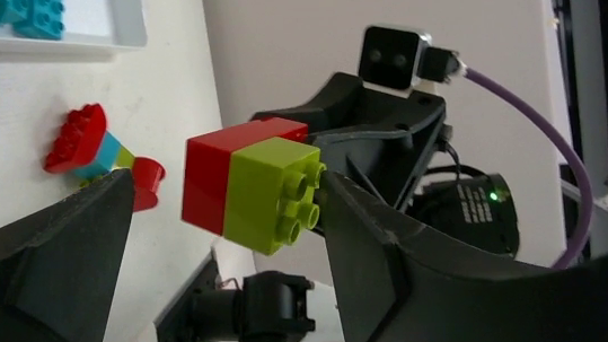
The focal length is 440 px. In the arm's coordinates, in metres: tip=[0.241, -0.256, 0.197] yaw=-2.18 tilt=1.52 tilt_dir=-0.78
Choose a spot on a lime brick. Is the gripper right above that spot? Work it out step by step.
Lime brick: at (275, 172)
Spot straight below the gripper: (232, 178)
Gap right in the picture ≈ -0.004 m
Gap up in the picture ≈ -0.001 m
Picture right, in the arm's axes = (cos(yaw), sin(yaw)) = (cos(-2.18), sin(-2.18)) = (-0.572, -0.820)
Picture up, in the arm's axes = (-sin(yaw), cos(yaw)) = (0.820, -0.572)
Move = gap right × picture right + gap up × picture up = -0.004 × (-0.572, -0.820) + (-0.001) × (0.820, -0.572) = (0.001, 0.004) m
New position = tip + move = (0.241, -0.256) + (0.001, 0.004) = (0.242, -0.252) m
Distance to move = √(0.001² + 0.004²) = 0.004 m
Lined up (within 0.02 m)? 0.004 < 0.02, so yes
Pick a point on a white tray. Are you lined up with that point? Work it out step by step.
White tray: at (103, 2)
Spot straight below the gripper: (232, 178)
Gap right in the picture ≈ 0.138 m (measured parallel to the ground, though from here the point appears left of the landing spot)
Gap up in the picture ≈ 0.274 m
Picture right, in the arm's axes = (cos(yaw), sin(yaw)) = (cos(-2.18), sin(-2.18)) = (-0.572, -0.820)
Picture up, in the arm's axes = (-sin(yaw), cos(yaw)) = (0.820, -0.572)
Move = gap right × picture right + gap up × picture up = 0.138 × (-0.572, -0.820) + 0.274 × (0.820, -0.572) = (0.146, -0.270) m
New position = tip + move = (0.241, -0.256) + (0.146, -0.270) = (0.387, -0.526) m
Distance to move = √(0.146² + (-0.270)²) = 0.307 m
Lined up (within 0.02 m)? 0.307 ≥ 0.02, so no
